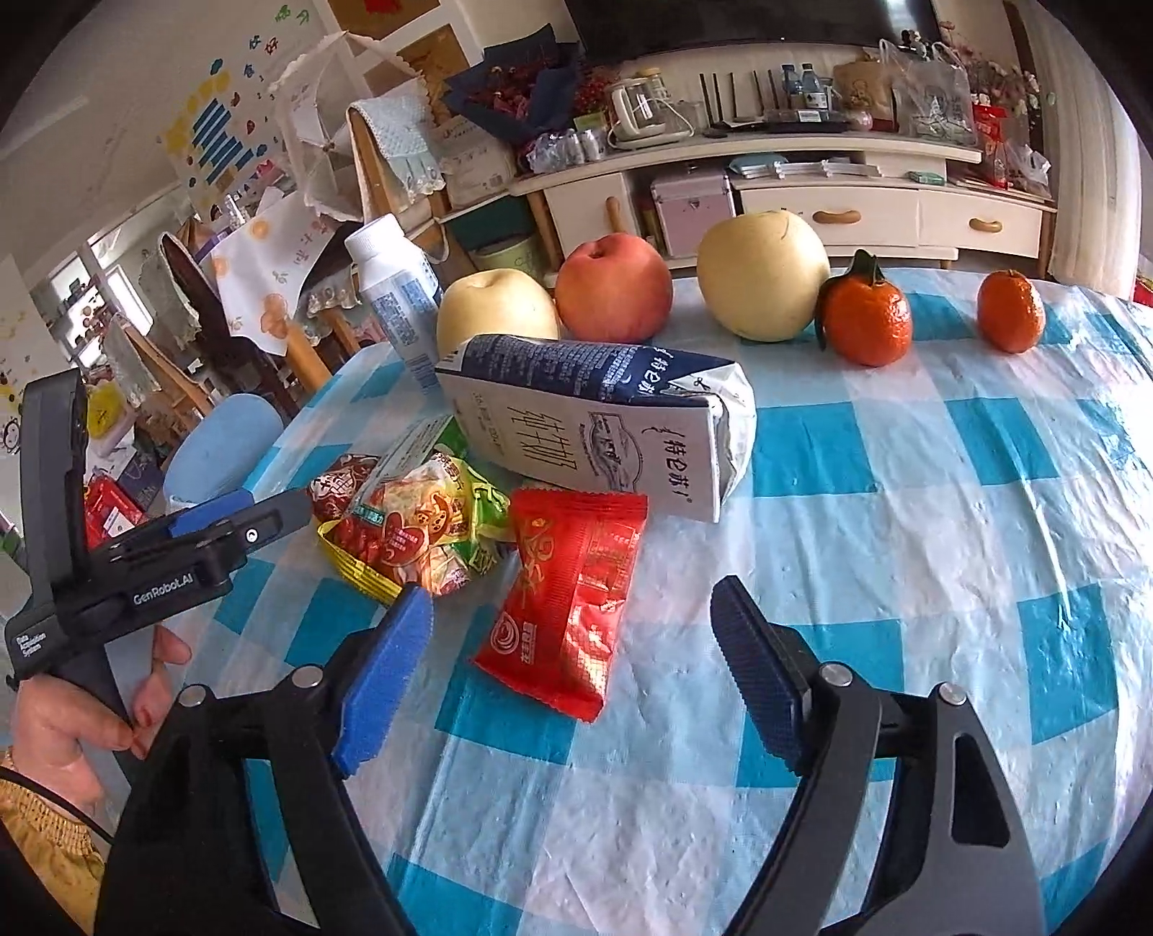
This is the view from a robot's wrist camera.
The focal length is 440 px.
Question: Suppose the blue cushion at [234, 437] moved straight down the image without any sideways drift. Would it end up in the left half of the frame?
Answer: yes

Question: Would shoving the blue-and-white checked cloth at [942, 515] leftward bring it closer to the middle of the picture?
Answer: yes

